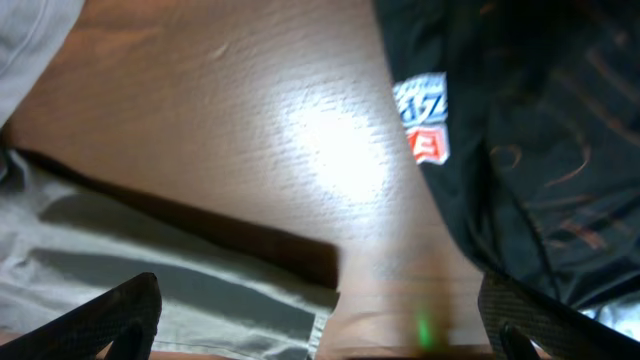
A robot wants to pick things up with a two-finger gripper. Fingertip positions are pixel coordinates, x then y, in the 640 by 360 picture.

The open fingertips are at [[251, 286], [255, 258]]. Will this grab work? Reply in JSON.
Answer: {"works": true}

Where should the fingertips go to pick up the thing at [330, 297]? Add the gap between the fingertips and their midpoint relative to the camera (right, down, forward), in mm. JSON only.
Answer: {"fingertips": [[230, 284], [234, 249]], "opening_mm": 51, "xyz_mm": [-64, 68, 245]}

